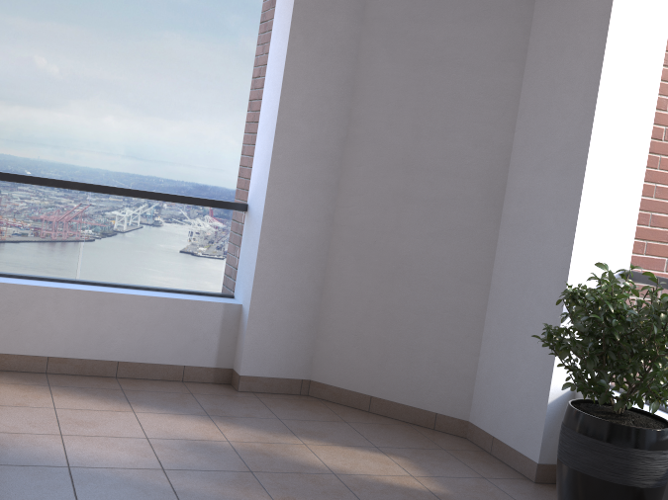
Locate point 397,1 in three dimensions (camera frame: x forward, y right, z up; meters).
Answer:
(5.14, 0.37, 1.46)

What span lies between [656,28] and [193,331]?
3017 mm

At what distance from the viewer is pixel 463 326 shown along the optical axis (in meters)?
5.03

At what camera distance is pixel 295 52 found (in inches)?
200

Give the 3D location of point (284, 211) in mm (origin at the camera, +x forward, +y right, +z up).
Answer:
(5198, -295, 227)

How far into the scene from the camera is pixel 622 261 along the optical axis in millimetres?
4468

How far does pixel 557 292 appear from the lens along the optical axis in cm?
442

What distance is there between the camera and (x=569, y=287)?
394cm

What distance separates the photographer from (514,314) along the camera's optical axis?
15.6 feet

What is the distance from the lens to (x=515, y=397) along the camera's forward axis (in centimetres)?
466

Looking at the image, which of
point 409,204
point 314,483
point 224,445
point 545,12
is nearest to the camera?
point 314,483

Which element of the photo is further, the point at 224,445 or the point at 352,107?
the point at 352,107

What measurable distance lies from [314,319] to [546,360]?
4.88 feet

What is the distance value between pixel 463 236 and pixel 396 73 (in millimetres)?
1035

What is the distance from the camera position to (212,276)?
17.9 feet

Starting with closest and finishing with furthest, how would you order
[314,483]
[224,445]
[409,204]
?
[314,483] → [224,445] → [409,204]

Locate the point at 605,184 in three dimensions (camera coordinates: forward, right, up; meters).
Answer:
(4.37, 1.32, 0.32)

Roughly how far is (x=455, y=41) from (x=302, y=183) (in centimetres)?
121

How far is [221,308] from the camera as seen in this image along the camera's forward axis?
5288 millimetres

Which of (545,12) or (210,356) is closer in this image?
(545,12)

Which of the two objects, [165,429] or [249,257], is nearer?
[165,429]

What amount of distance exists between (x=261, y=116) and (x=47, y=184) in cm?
135

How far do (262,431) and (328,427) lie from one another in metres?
0.43
